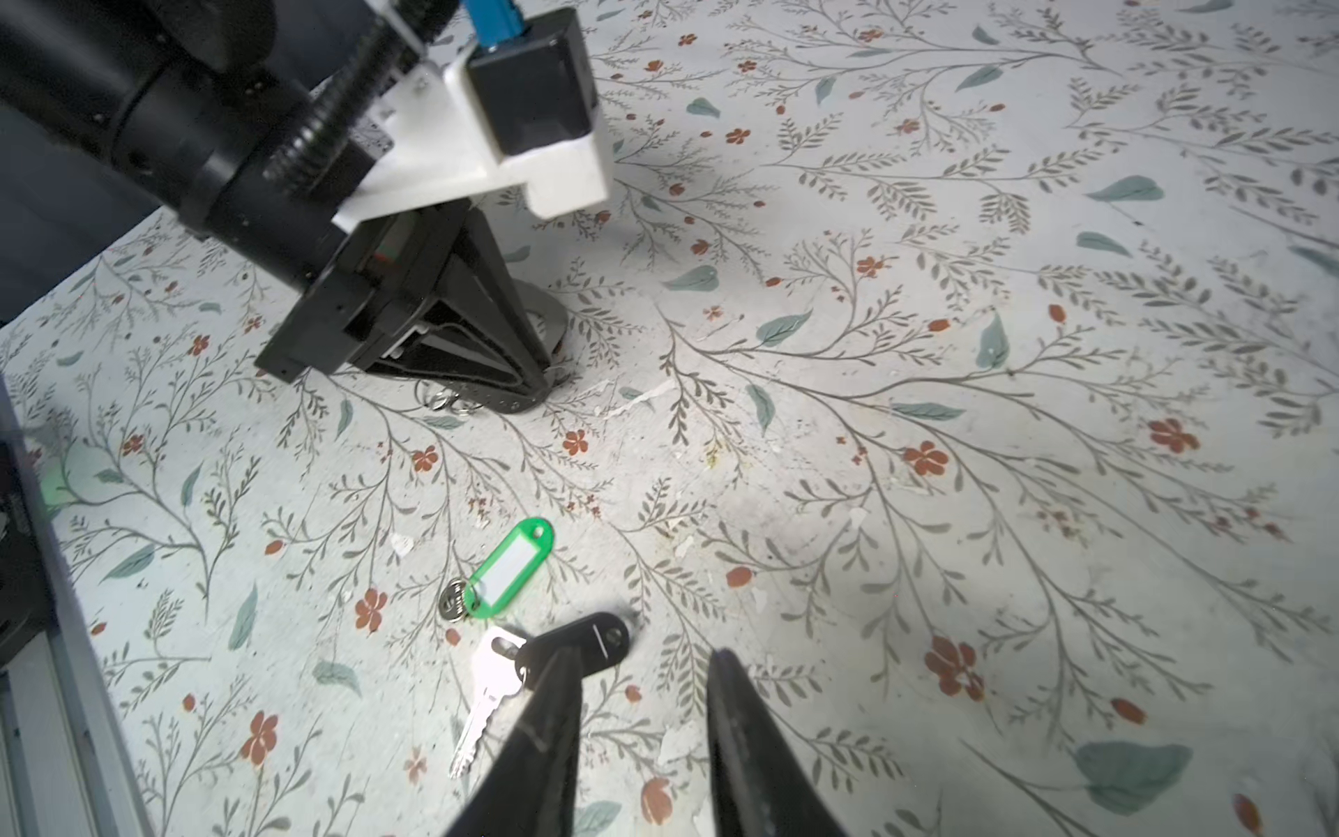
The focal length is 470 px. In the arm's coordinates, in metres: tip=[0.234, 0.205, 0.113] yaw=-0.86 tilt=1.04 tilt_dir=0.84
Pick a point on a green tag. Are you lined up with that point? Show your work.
Green tag: pixel (523, 550)
Where the gripper would land, going straight down: (695, 697)
Gap right in the image ≈ -0.078 m
Gap up in the image ≈ 0.057 m
Image right, in the arm's axes = (cos(yaw), sin(yaw)) = (cos(-0.86), sin(-0.86)) = (0.652, -0.758)
Image up, in the arm's axes = (-sin(yaw), cos(yaw)) = (0.758, 0.652)
Move = gap right · image right + gap up · image up = -0.078 · (0.652, -0.758) + 0.057 · (0.758, 0.652) = (-0.008, 0.096) m
New position = tip + move = (0.234, 0.205) + (-0.008, 0.096) = (0.226, 0.301) m
Length of the move = √((-0.008)² + 0.096²) = 0.096 m
Lined up (within 0.02 m)? 0.096 ≥ 0.02, so no
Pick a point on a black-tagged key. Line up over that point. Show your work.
Black-tagged key: pixel (597, 635)
Where the gripper would land, going straight down: (695, 697)
Gap right in the image ≈ -0.038 m
Gap up in the image ≈ 0.021 m
Image right, in the arm's axes = (cos(yaw), sin(yaw)) = (cos(-0.86), sin(-0.86)) = (0.652, -0.758)
Image up, in the arm's axes = (-sin(yaw), cos(yaw)) = (0.758, 0.652)
Move = gap right · image right + gap up · image up = -0.038 · (0.652, -0.758) + 0.021 · (0.758, 0.652) = (-0.009, 0.042) m
New position = tip + move = (0.234, 0.205) + (-0.009, 0.042) = (0.225, 0.247) m
Length of the move = √((-0.009)² + 0.042²) = 0.043 m
Lined up to begin with (within 0.02 m)? 0.043 ≥ 0.02, so no
